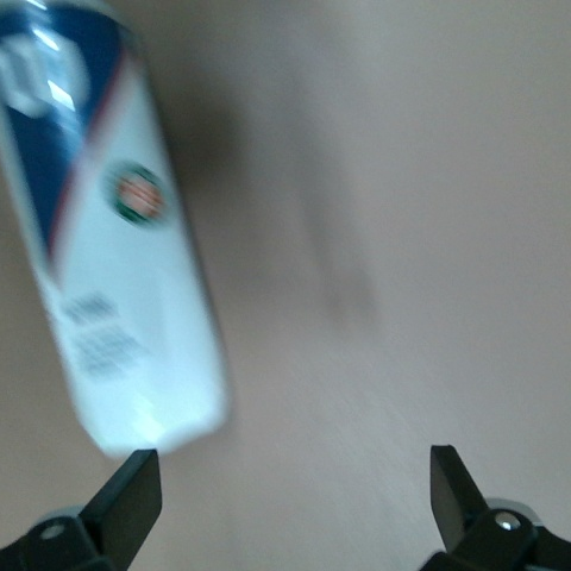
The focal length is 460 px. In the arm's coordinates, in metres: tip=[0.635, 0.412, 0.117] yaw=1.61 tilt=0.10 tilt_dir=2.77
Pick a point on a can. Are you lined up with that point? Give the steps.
Can: at (57, 66)
Spot straight below the gripper: (299, 383)
Error right in the image ≈ -0.091 m
Error up in the image ≈ 0.148 m
Image right, in the arm's axes = (cos(yaw), sin(yaw)) = (cos(1.61), sin(1.61)) = (-0.039, 0.999)
Image up, in the arm's axes = (-sin(yaw), cos(yaw)) = (-0.999, -0.039)
Move = error right × image right + error up × image up = -0.091 × (-0.039, 0.999) + 0.148 × (-0.999, -0.039) = (-0.144, -0.097) m
Target = tip + move = (0.635, 0.412) + (-0.144, -0.097) = (0.491, 0.315) m
Distance to move = √((-0.144)² + (-0.097)²) = 0.174 m
Lined up (within 0.02 m)? 0.174 ≥ 0.02, so no
